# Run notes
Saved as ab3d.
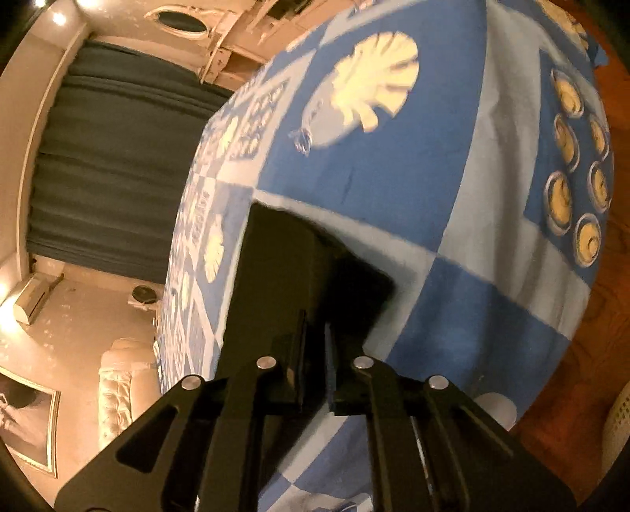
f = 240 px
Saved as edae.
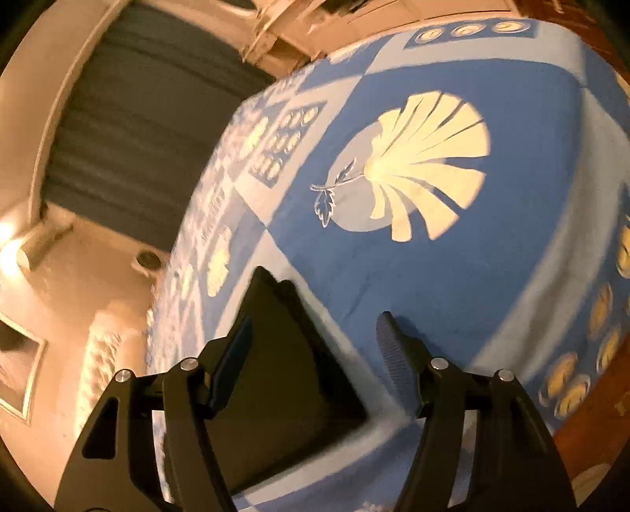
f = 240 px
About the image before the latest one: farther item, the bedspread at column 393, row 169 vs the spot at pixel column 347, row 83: The spot at pixel column 347, row 83
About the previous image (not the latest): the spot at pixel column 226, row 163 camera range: 46.3 centimeters
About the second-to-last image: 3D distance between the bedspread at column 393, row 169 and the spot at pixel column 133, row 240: 324.0 centimeters
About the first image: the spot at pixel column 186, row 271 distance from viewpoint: 66.0 centimeters
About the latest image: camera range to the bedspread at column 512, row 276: 8.0 centimeters
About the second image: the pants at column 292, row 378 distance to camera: 15.7 centimeters
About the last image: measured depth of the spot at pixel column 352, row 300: 14.9 centimeters
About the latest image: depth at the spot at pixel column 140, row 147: 209.6 centimeters
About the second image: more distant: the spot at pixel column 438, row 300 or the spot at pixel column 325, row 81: The spot at pixel column 325, row 81
